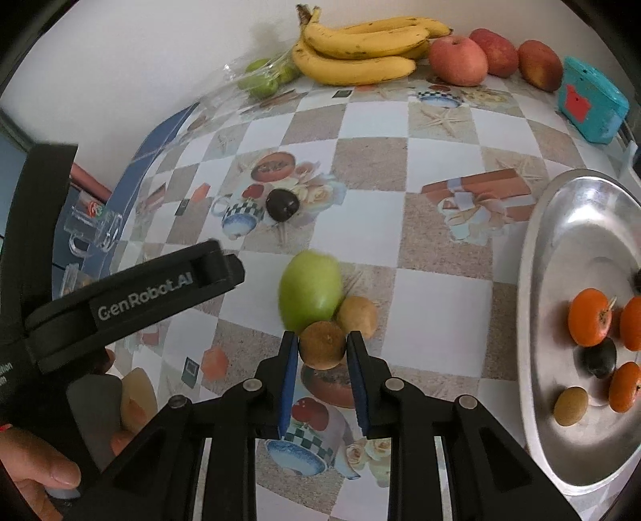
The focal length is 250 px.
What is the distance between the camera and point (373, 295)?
0.155 metres

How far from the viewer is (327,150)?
8.20 inches

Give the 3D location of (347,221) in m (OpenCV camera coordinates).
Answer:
(0.021, -0.040, 0.178)

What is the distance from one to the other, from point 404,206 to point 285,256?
0.097 metres

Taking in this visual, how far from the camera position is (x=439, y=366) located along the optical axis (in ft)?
0.414

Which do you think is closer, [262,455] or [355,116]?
[262,455]

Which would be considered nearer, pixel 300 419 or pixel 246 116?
pixel 300 419

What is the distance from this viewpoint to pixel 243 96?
1.096ft

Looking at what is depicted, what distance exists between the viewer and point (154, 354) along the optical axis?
0.683ft

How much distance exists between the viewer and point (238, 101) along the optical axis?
333 millimetres

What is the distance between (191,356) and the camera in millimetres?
189

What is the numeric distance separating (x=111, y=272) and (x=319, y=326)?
0.397m

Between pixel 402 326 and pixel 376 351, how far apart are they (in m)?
0.022

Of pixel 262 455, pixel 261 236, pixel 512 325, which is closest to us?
pixel 512 325

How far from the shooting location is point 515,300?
0.389ft

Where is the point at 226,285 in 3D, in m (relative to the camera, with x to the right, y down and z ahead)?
(-0.032, 0.004, 0.081)

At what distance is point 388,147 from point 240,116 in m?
0.245

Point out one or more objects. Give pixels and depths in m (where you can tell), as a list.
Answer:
- small brown fruit (322, 346): 0.118 m
- steel tray (561, 224)
- green fruit (309, 294): 0.134 m
